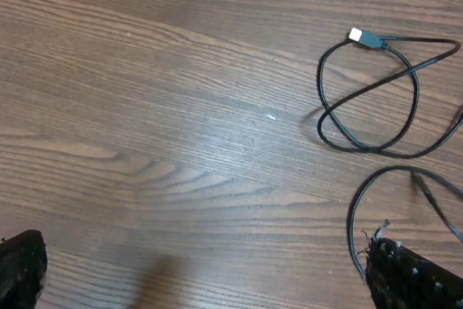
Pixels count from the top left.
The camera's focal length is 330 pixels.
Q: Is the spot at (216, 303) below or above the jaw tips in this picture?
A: below
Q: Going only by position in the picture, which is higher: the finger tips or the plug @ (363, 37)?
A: the plug @ (363, 37)
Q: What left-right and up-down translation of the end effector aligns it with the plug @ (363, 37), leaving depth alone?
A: 18.6 centimetres to the right / 0.1 centimetres up
